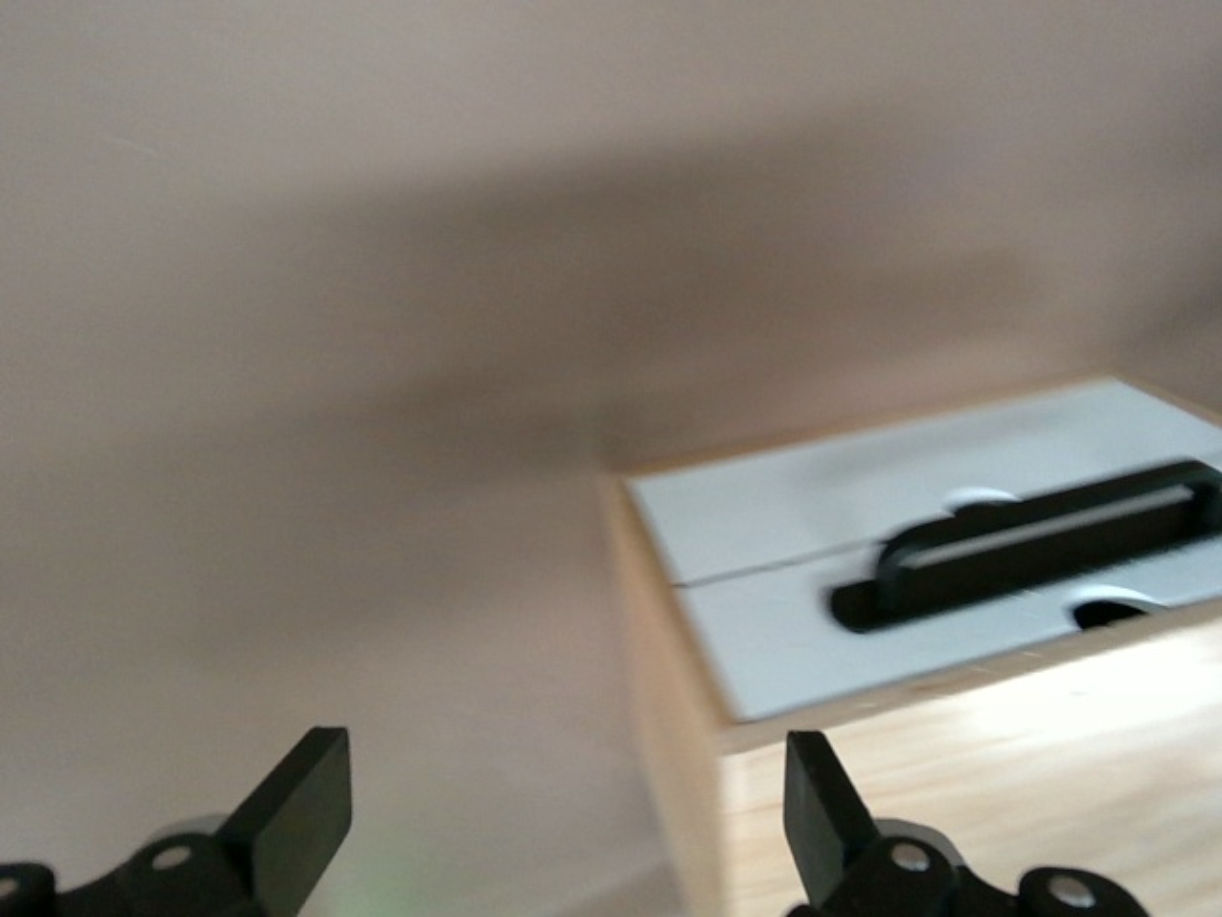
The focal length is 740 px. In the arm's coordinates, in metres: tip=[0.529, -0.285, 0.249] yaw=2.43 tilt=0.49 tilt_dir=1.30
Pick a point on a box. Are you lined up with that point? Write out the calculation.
Box: at (736, 545)
Spot straight below the gripper: (484, 344)
Gap right in the picture ≈ 0.110 m
Gap up in the picture ≈ -0.085 m
Picture right, in the arm's axes = (cos(yaw), sin(yaw)) = (cos(2.43), sin(2.43)) = (-0.757, 0.653)
Picture up, in the arm's axes = (-sin(yaw), cos(yaw)) = (-0.653, -0.757)
Move = gap right * picture right + gap up * picture up = 0.110 * (-0.757, 0.653) + (-0.085) * (-0.653, -0.757) = (-0.028, 0.136) m
Target = tip + move = (0.529, -0.285) + (-0.028, 0.136) = (0.501, -0.149) m
Distance to move = sqrt((-0.028)^2 + 0.136^2) = 0.139 m
Lined up (within 0.02 m)? 0.139 >= 0.02, so no
